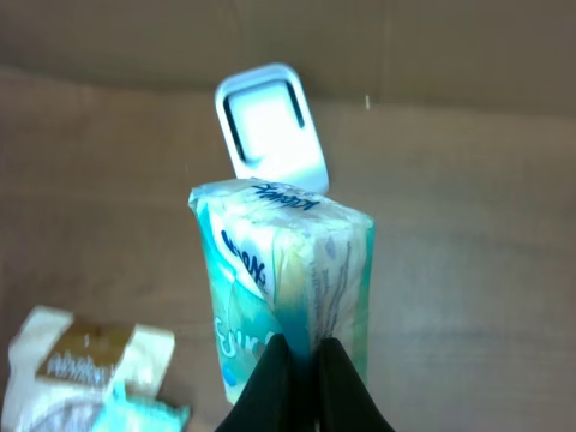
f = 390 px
[request] Give me the range from the camera to the surface at (268, 364).
1. 0.04 meters
2. 0.01 meters
3. 0.03 meters
4. 0.08 meters
[reply] 4
[request] Give me the range from the camera to the surface at (137, 210).
1. 0.29 meters
2. 0.47 meters
[reply] 2
[request] Give me the range from the camera to the surface at (168, 343).
1. 0.41 meters
2. 0.66 meters
[reply] 1
[request] Give me the range from the camera to the surface at (317, 174).
1. 0.16 meters
2. 0.25 meters
3. 0.40 meters
4. 0.10 meters
[reply] 3
[request] Give me the range from the camera to the surface at (48, 234).
1. 0.77 meters
2. 1.94 meters
3. 1.22 meters
4. 0.48 meters
[reply] 4
